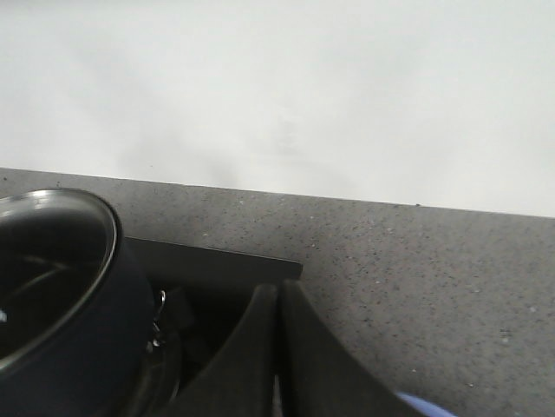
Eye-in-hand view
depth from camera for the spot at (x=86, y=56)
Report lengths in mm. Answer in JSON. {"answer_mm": 471}
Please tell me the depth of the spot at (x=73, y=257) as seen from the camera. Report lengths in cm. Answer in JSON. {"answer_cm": 32.9}
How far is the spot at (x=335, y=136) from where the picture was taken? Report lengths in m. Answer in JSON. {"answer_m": 0.453}
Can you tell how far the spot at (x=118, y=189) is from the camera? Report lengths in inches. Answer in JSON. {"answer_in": 22.9}
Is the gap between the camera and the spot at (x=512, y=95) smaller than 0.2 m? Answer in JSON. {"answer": false}
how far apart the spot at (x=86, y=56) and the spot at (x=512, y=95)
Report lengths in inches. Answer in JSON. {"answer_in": 17.0}
